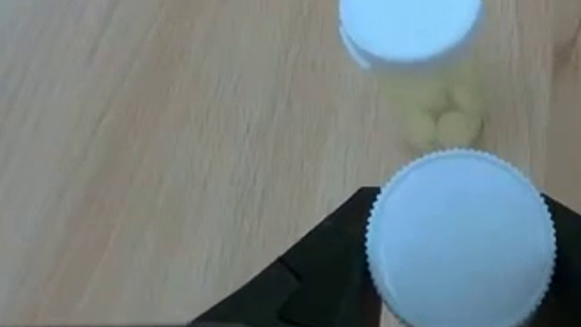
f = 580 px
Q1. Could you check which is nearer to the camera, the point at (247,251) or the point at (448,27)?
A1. point at (448,27)

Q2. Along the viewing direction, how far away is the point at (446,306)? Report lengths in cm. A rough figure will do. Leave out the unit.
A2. 7

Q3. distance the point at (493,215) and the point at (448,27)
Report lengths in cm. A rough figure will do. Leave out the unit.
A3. 4

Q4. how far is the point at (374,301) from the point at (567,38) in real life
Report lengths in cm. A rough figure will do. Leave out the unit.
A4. 27

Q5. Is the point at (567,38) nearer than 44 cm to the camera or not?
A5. yes

